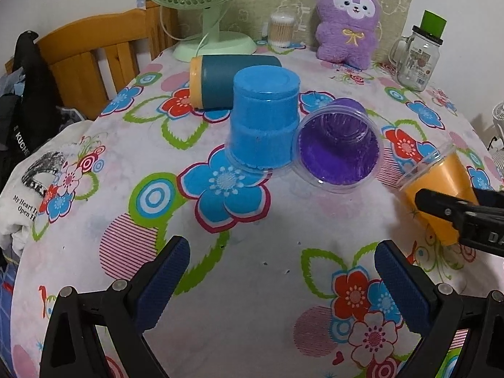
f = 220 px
The light blue cup at (265,110) is roughly 2.2 inches across.
Along the camera's viewing axis, the purple cup at (337,148) is 8.5 inches out.
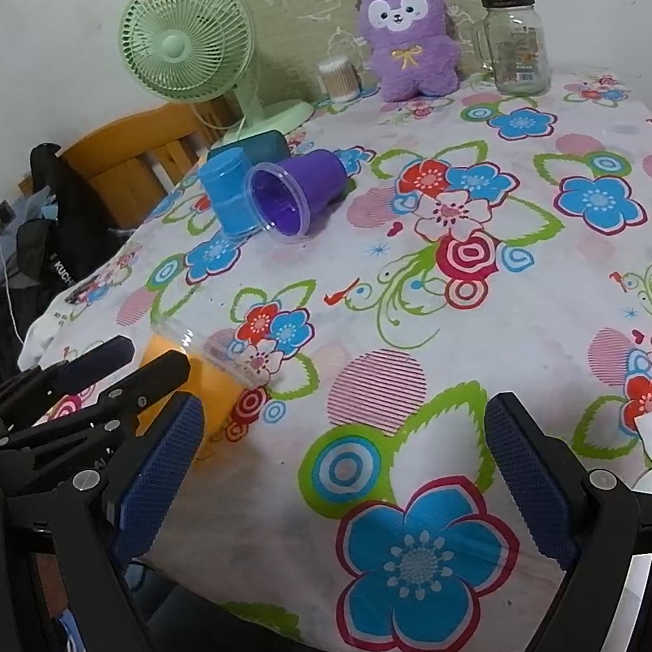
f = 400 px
The purple cup at (294,190) is roughly 3.7 inches across.
Along the camera's viewing axis, the purple cup at (294,190) is 12.7 inches out.
